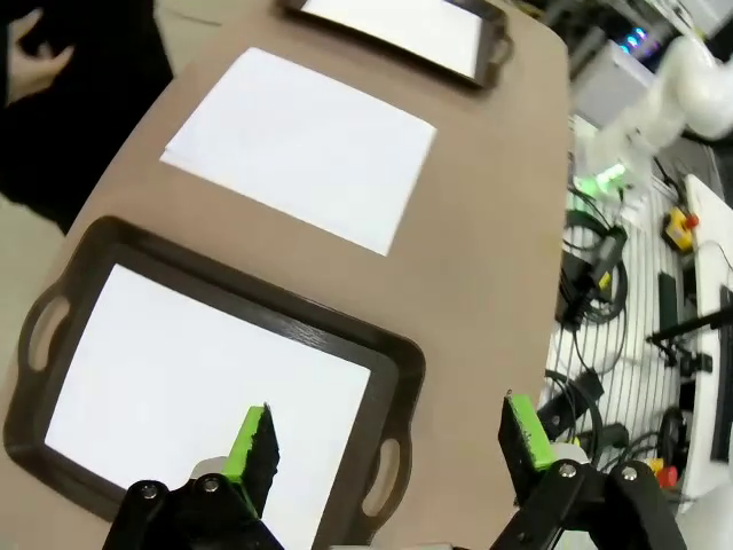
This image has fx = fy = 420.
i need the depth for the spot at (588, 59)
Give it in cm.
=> 185.9 cm.
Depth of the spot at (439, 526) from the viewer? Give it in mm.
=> 392 mm.
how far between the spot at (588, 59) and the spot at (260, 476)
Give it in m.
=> 2.528 m.
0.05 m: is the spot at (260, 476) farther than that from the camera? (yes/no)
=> Yes.
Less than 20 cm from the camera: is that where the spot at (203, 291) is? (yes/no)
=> No.
